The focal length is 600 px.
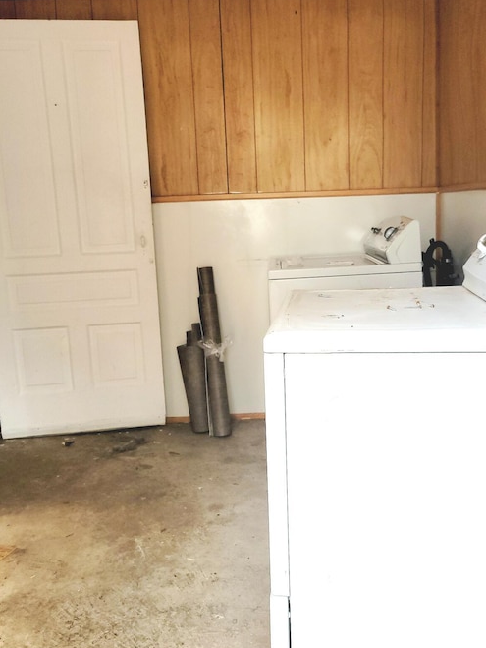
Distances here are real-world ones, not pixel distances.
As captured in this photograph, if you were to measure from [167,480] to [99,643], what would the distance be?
39.8 inches

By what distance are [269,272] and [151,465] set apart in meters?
1.06

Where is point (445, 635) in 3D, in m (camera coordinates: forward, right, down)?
(1.15, 0.39, 0.60)

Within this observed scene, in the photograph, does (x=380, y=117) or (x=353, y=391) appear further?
(x=380, y=117)

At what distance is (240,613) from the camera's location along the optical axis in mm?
1768

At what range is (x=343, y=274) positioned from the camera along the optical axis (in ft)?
8.11

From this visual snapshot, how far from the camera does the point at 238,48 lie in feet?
10.2

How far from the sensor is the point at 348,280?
2465mm

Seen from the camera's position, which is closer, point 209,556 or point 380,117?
point 209,556

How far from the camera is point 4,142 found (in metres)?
3.03

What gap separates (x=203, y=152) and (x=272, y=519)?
2.42 meters

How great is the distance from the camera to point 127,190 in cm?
311

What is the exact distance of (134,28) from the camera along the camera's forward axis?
297 cm

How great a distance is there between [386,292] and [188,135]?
6.54 feet

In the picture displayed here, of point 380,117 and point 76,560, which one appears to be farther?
point 380,117

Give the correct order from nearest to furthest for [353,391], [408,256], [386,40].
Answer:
[353,391]
[408,256]
[386,40]

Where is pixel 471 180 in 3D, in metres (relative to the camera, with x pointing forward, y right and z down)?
(2.63, 1.01, -0.63)

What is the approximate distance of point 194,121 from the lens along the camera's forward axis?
3.17 metres

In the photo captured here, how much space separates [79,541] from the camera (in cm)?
220

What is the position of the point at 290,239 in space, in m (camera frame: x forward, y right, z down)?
(3.24, 0.25, -0.45)

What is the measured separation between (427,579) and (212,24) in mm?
2838

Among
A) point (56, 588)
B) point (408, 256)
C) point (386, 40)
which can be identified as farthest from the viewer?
point (386, 40)

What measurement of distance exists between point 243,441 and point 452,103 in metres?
1.95
